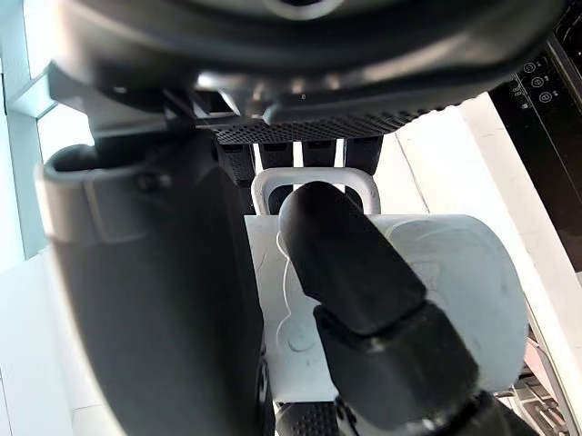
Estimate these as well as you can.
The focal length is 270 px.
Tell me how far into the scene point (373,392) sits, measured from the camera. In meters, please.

Approx. 0.060 m

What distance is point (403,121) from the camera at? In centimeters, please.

Approx. 8.4 cm

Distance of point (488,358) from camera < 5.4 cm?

No

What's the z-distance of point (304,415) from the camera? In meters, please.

Approx. 0.084 m

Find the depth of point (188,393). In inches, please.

Approx. 2.1 in

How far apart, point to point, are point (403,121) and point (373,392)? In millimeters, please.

Approx. 74 mm

